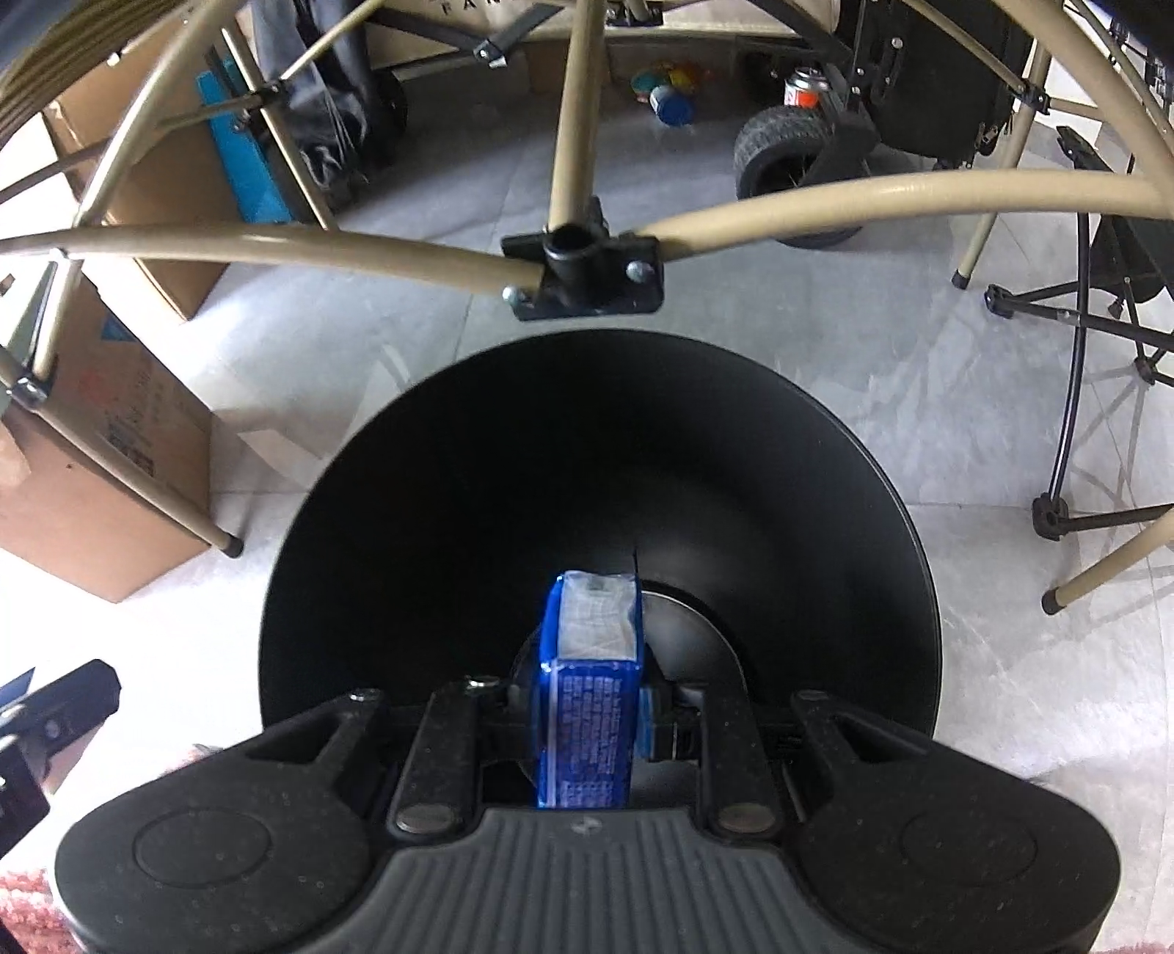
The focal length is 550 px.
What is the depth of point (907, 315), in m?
0.523
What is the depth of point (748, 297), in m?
0.550
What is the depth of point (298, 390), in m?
0.577
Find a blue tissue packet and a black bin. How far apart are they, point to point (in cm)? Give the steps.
Blue tissue packet: pixel (591, 690), depth: about 10.6 cm
Black bin: pixel (441, 514), depth: about 23.3 cm
Offset in the image plane: about 7.6 cm
Depth offset = 23.3 - 10.6 = 12.7 cm
Distance = sqrt(offset in the image plane^2 + depth offset^2) = sqrt(7.6^2 + 12.7^2) = 14.8 cm
